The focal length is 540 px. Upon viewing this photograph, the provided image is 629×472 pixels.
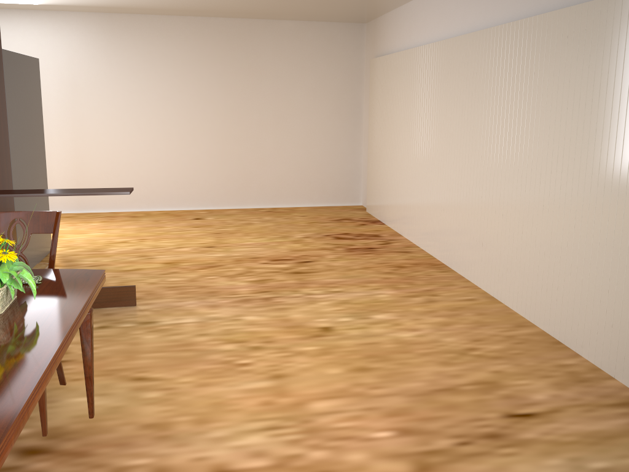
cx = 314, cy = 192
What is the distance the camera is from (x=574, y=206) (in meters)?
3.09

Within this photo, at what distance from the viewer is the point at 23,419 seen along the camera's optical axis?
44.0 inches

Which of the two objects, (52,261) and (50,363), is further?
(52,261)

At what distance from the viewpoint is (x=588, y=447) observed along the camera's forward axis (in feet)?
7.34

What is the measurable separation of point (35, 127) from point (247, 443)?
3631 millimetres

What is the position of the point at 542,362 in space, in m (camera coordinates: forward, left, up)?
(2.98, -1.25, -0.93)

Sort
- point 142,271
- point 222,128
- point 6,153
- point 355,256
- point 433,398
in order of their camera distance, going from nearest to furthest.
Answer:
point 433,398 < point 6,153 < point 142,271 < point 355,256 < point 222,128

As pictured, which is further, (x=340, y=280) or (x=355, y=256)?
(x=355, y=256)

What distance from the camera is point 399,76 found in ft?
19.1

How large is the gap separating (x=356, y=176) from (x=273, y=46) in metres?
2.06

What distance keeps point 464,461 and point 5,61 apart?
3992 millimetres

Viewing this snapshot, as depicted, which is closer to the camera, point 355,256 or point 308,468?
point 308,468

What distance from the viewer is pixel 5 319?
1.56 meters

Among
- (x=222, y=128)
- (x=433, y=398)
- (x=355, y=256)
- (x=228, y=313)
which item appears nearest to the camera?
(x=433, y=398)

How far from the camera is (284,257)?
4969mm

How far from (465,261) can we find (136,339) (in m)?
2.60

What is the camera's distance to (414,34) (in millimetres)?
5573

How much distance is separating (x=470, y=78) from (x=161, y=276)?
2921mm

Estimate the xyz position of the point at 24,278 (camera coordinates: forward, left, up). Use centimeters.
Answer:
(160, 85, -25)

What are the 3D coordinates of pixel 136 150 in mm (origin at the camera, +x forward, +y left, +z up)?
(6908, 2262, 538)

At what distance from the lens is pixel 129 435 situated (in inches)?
90.0

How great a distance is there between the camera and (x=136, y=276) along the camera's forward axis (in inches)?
172

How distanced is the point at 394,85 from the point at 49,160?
4.30 metres
